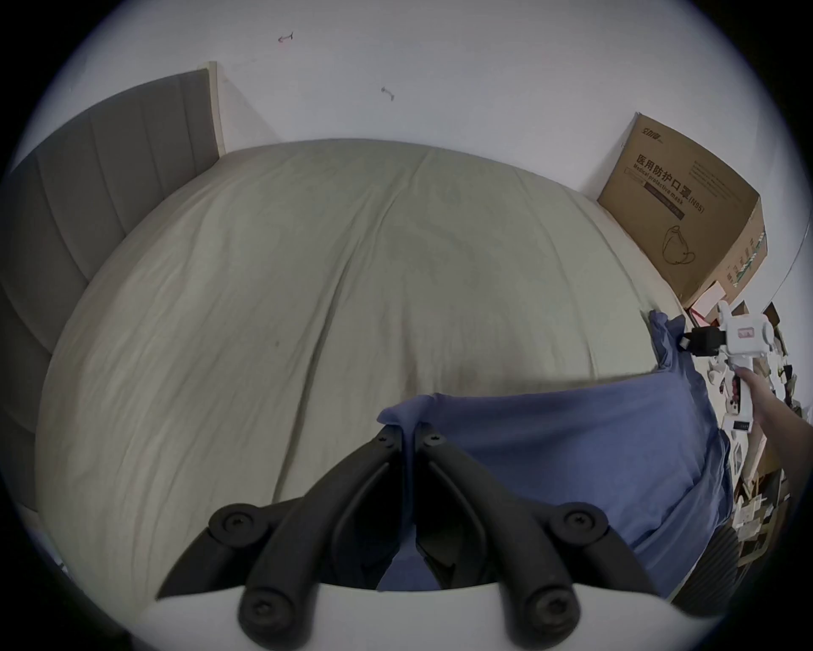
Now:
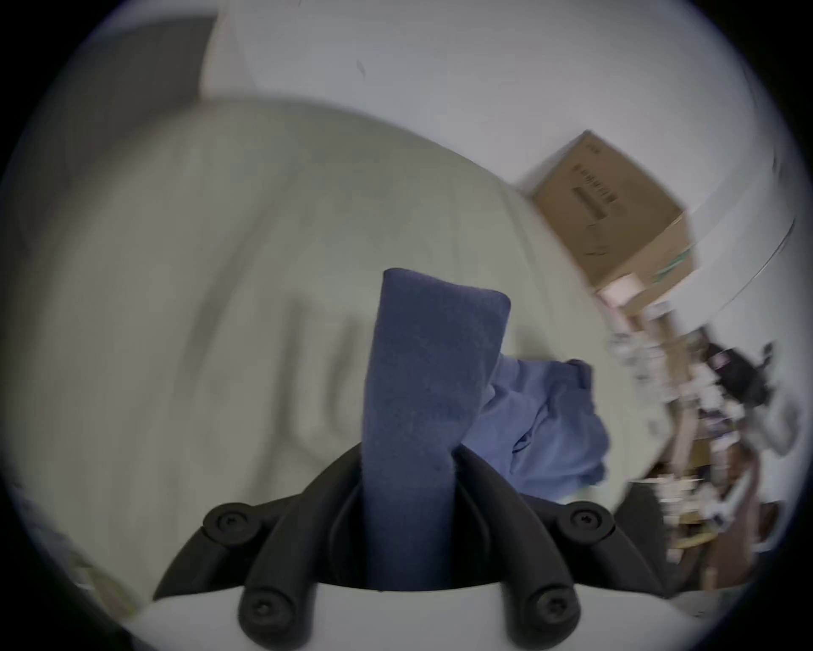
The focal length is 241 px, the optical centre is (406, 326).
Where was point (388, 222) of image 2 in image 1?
[479, 309]
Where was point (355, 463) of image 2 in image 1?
on the gripper
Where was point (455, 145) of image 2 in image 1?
[510, 155]
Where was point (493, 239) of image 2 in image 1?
[598, 291]
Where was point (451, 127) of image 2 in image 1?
[501, 135]
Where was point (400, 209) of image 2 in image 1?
[489, 278]
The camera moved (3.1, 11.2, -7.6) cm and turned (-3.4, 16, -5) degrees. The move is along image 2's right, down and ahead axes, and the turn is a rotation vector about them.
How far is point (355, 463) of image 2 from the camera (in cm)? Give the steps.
In image 1: it moves with the camera, so can't triangulate
Depth by eye ~ 7.6 cm
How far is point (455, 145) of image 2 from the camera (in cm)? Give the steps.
In image 1: (510, 155)
Lens distortion: too large to triangulate
Depth by eye ~ 77.5 cm
